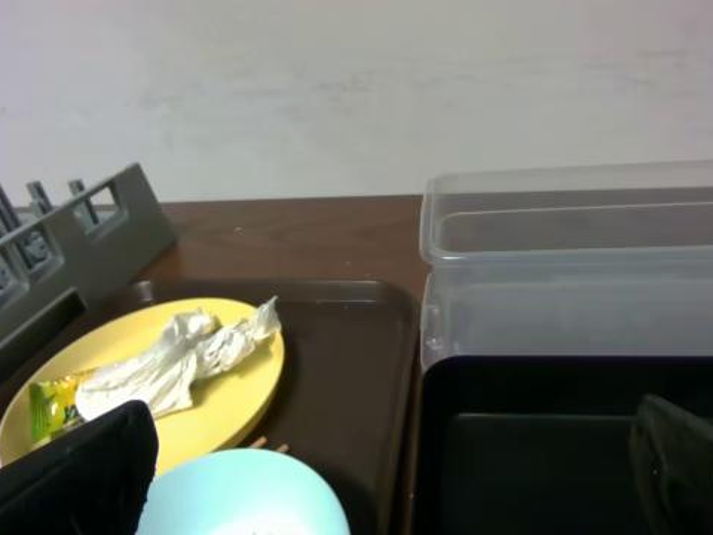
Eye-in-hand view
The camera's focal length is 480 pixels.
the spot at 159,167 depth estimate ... 0.678 m
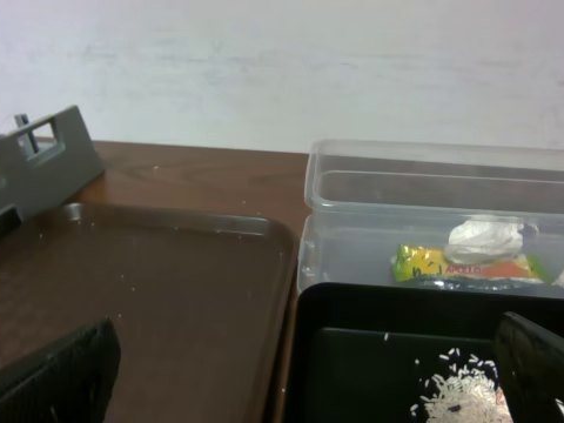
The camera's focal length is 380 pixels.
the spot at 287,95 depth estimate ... 0.584 m
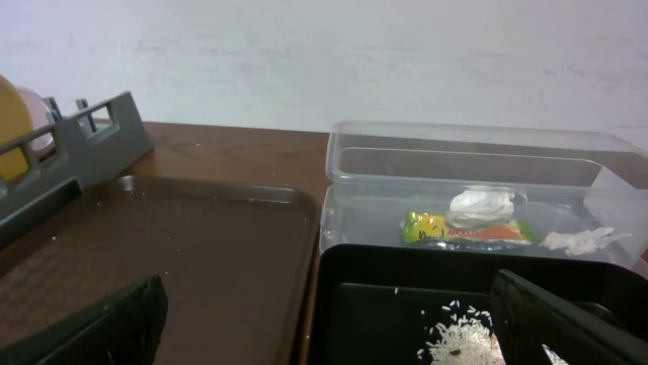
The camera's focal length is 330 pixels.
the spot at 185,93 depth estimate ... 0.623 m
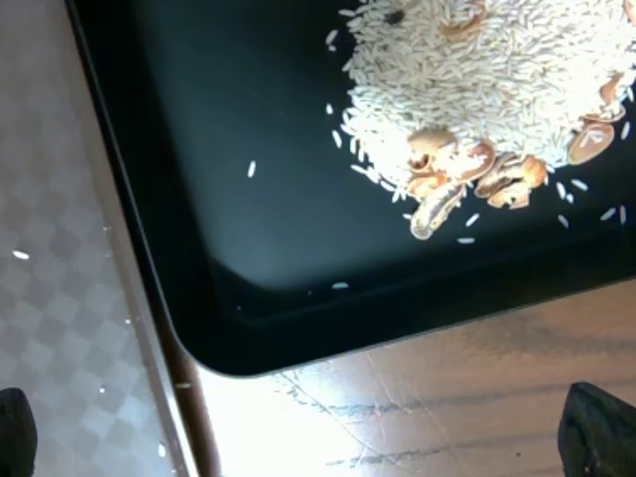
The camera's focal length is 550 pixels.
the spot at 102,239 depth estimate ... 0.230 m
